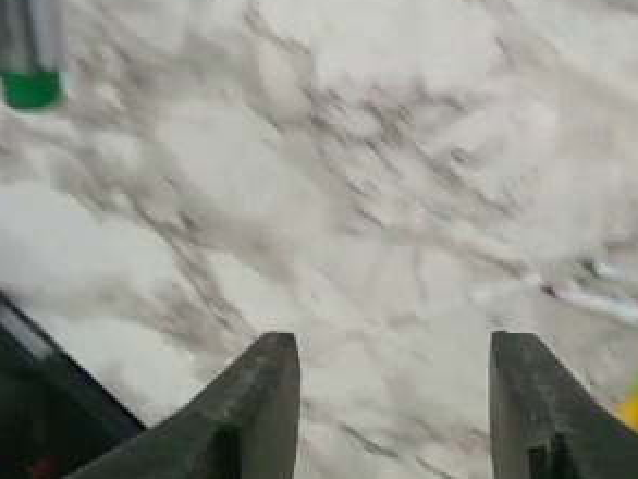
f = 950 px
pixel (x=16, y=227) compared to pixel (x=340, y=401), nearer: Pixel (x=340, y=401)
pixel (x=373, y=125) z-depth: 45.7 cm
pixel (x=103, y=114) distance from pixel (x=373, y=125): 18.2 cm
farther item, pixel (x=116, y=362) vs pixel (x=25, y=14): Pixel (x=116, y=362)
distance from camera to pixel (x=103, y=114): 56.0 cm
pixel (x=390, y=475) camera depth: 42.4 cm
